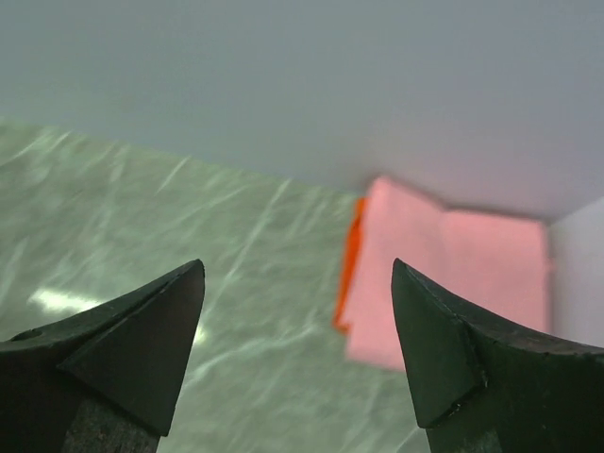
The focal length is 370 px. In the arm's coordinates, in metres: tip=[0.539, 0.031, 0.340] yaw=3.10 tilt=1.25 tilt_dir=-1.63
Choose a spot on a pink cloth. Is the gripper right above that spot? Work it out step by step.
Pink cloth: at (487, 259)
Spot straight below the gripper: (294, 336)
Gap right in the image ≈ 0.245 m
Gap up in the image ≈ 0.093 m
Image right, in the arm's axes = (cos(yaw), sin(yaw)) = (cos(3.10), sin(3.10)) = (-0.999, 0.042)
Image up, in the arm's axes = (-sin(yaw), cos(yaw)) = (-0.042, -0.999)
Move = gap right · image right + gap up · image up = 0.245 · (-0.999, 0.042) + 0.093 · (-0.042, -0.999) = (-0.249, -0.083) m
Goal = tip + move = (0.539, 0.031) + (-0.249, -0.083) = (0.290, -0.052) m
Length of the move = √((-0.249)² + (-0.083)²) = 0.262 m
Lined up (within 0.02 m)? 0.262 ≥ 0.02, so no
